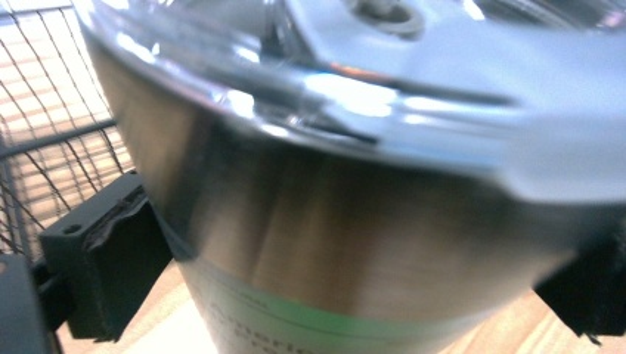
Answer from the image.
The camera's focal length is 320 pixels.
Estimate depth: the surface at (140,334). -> 0.158 meters.
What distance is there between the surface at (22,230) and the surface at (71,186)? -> 0.037 meters.
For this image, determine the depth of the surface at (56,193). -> 0.209 meters.
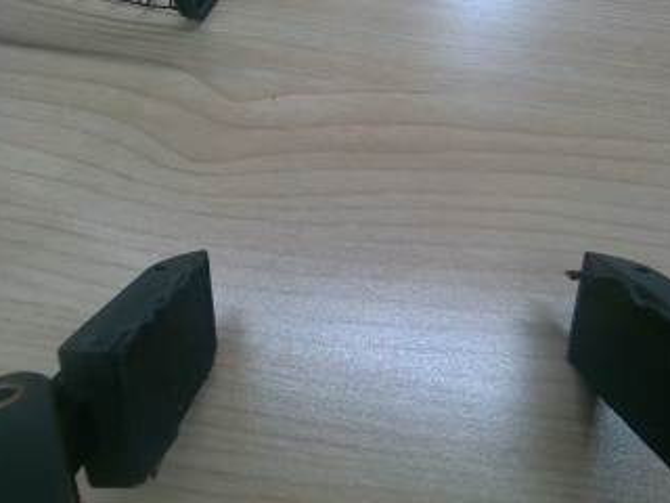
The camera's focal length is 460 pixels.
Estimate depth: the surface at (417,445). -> 0.093 meters.
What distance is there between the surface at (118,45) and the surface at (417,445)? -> 0.154 meters.
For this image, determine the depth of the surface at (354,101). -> 0.139 meters.
